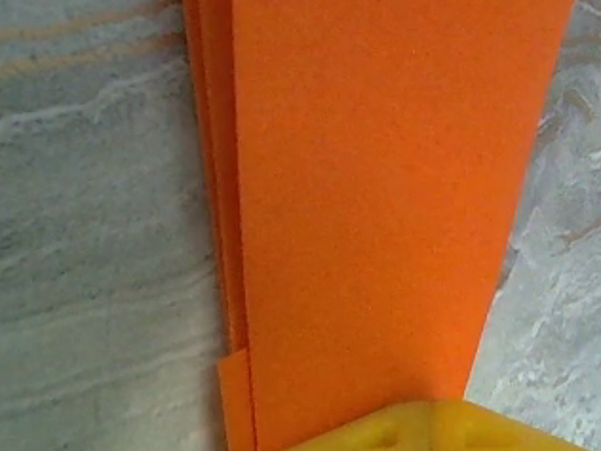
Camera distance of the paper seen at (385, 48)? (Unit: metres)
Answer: 0.075 m.
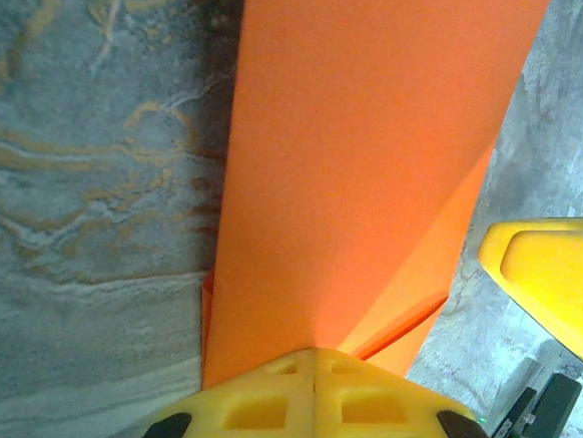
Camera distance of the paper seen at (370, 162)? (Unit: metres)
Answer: 0.077 m.
